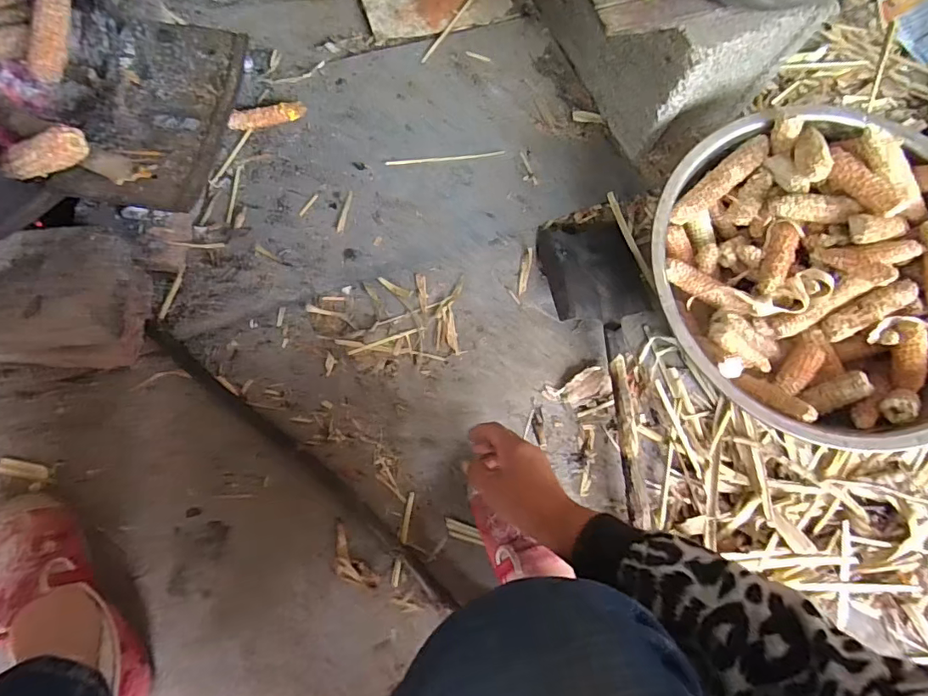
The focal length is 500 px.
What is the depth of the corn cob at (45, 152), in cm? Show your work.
Endpoints: (4, 173), (85, 136)
Physical size ≈ 7.4 cm
Size in pixels = √((85 - 4)² + (173 - 136)²) = 89 px
Depth = focal length · physical size / size in pixels = 500 · 7.4 / 89 = 41.6 cm
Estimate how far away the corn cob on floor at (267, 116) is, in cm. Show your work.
Endpoints: (227, 124), (306, 109)
Physical size ≈ 11.0 cm
Size in pixels = √((306 - 227)² + (124 - 109)²) = 80 px
Depth = focal length · physical size / size in pixels = 500 · 11.0 / 80 = 68.8 cm
